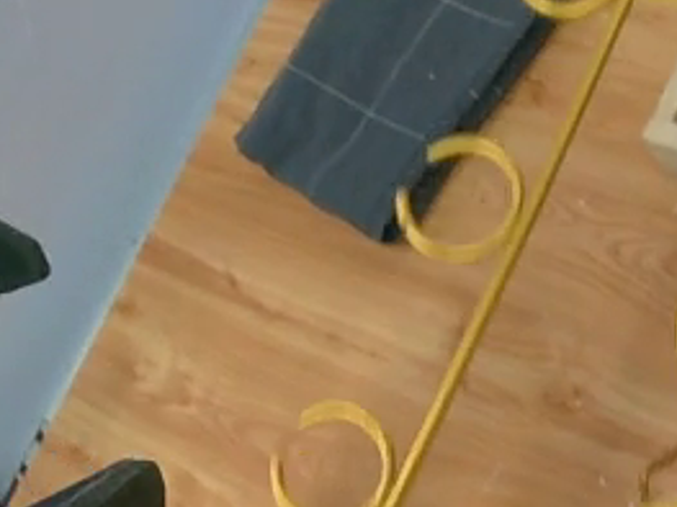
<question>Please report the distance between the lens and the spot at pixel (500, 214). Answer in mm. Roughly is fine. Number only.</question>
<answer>671</answer>
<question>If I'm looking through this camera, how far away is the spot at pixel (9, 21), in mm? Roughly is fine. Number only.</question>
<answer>805</answer>
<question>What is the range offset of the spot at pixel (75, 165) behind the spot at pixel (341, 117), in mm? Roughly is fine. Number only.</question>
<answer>125</answer>
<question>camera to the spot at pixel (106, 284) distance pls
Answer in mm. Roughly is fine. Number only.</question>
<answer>886</answer>
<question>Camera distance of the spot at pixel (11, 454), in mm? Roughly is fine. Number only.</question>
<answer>904</answer>
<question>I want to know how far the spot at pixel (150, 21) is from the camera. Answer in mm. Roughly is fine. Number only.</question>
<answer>887</answer>
